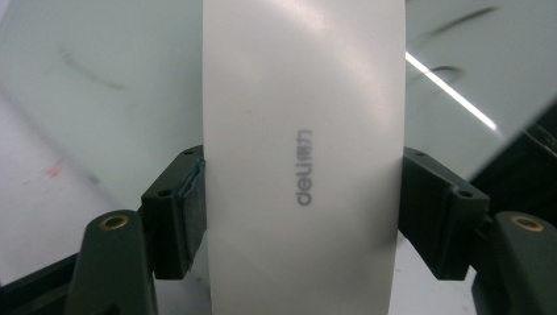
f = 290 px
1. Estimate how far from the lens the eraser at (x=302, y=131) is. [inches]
The eraser at (x=302, y=131) lies at roughly 3.5 in from the camera.
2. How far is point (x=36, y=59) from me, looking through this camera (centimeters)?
The depth of point (x=36, y=59) is 14.5 cm.
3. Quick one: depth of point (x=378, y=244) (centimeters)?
Seen from the camera, point (x=378, y=244) lies at a depth of 9.4 cm.
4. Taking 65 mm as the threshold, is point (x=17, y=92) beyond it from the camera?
Yes
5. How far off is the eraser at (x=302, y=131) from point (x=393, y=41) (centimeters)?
The straight-line distance between point (x=393, y=41) and the eraser at (x=302, y=131) is 3.9 cm.
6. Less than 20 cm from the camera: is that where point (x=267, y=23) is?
Yes
